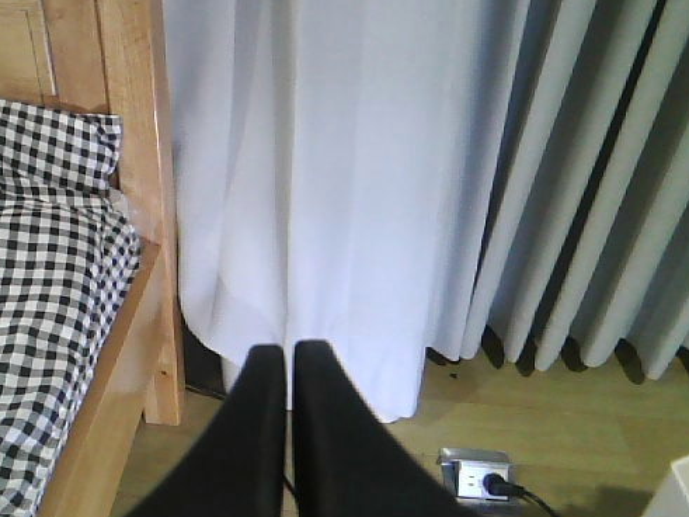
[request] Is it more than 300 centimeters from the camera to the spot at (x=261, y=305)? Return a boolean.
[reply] false
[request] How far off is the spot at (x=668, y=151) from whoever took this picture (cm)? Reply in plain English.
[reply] The spot at (x=668, y=151) appears at a camera distance of 116.1 centimeters.
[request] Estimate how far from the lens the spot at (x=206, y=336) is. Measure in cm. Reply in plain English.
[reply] Seen from the camera, the spot at (x=206, y=336) lies at a depth of 109.2 centimeters.
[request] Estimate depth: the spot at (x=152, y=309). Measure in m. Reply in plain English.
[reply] In camera coordinates, the spot at (x=152, y=309) has a depth of 0.991 meters.
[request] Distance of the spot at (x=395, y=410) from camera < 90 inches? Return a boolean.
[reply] true
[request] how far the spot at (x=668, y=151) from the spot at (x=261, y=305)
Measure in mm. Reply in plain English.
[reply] The spot at (x=668, y=151) and the spot at (x=261, y=305) are 696 millimeters apart.
